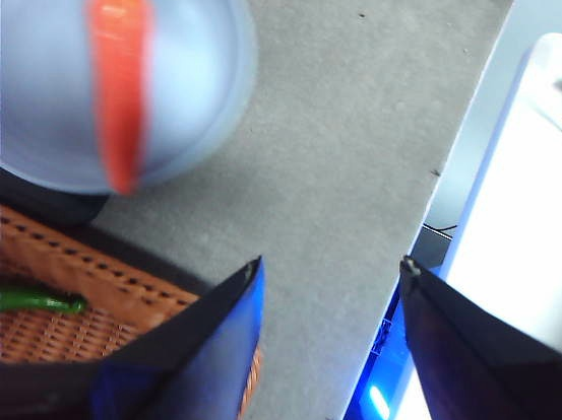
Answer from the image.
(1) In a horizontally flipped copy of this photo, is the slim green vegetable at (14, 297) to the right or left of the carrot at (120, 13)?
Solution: right
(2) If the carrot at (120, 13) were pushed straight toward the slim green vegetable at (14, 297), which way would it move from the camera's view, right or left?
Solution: left
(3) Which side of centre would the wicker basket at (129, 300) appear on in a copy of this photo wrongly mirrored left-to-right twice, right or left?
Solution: left
